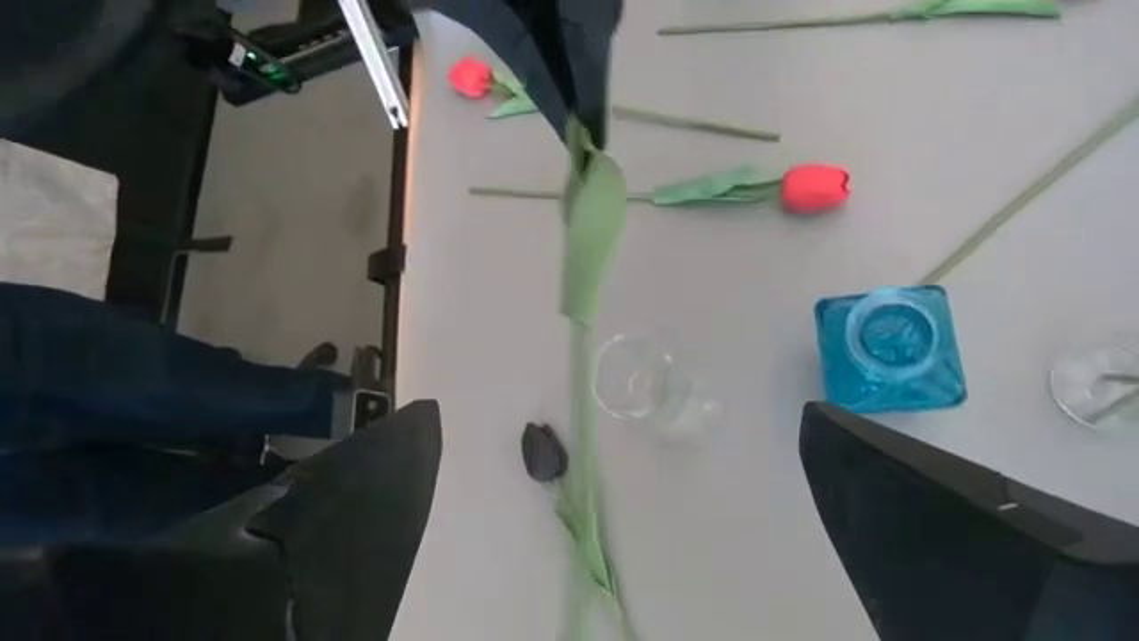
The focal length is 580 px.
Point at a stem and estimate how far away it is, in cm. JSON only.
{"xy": [623, 113], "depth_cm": 51.2}
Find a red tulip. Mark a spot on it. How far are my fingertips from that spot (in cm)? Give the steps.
Where the fingertips would meet: pixel (627, 421), depth ≈ 10.9 cm
Red tulip: pixel (812, 193), depth ≈ 40.5 cm
Forward = object depth − fingertip depth = 40.5 − 10.9 = 29.6 cm
Right of the fingertips ≈ 15.9 cm
Down from the fingertips ≈ -11.1 cm
Straight-line distance = √(forward² + right² + down²) = √(29.6² + 15.9² + (-11.1)²) = 35.4 cm
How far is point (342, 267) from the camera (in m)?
1.788
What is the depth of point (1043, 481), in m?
0.341
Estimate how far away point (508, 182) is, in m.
0.545
